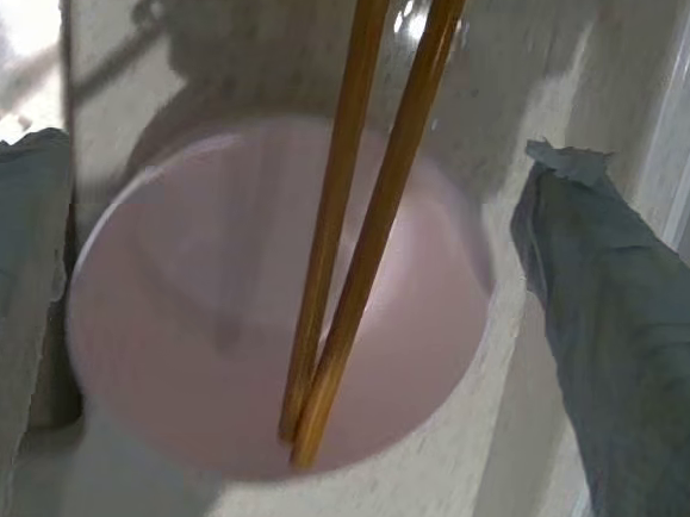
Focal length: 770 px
How far does the pale pink bowl at 197,307 lie from the point of view of this shot? Answer in a sentence.
The estimated depth of the pale pink bowl at 197,307 from the camera is 260 millimetres.
Depth to point 154,42, please. Answer in a sentence.
The image puts point 154,42 at a depth of 225 millimetres.
Along the viewing direction, how far away is point 178,76? Answer in a sentence.
The camera is separated from point 178,76 by 230 millimetres.
Is the distance from the camera to point 232,332 smaller than the distance from the camera to point 107,97?
no
For the log: distance between point 126,179 and point 107,97? Answer in a sentence.
Between point 126,179 and point 107,97, the distance is 27 millimetres.
